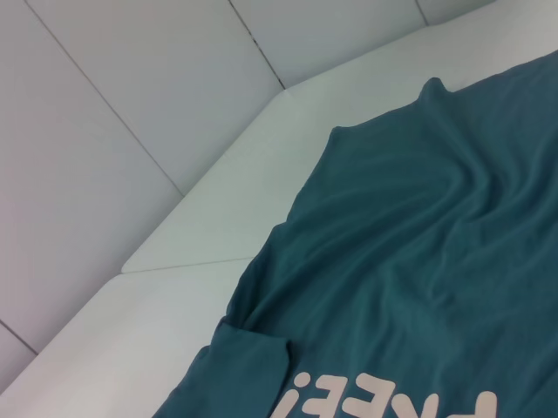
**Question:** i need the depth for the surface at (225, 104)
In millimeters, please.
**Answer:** 1144 millimeters

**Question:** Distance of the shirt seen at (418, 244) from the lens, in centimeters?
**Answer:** 47.5 centimeters

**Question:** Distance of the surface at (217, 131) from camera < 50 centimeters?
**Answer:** No

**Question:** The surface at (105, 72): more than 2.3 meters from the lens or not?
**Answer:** No

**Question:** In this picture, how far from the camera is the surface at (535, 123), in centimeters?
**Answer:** 51.8 centimeters

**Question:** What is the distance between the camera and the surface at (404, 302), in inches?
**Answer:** 16.8 inches

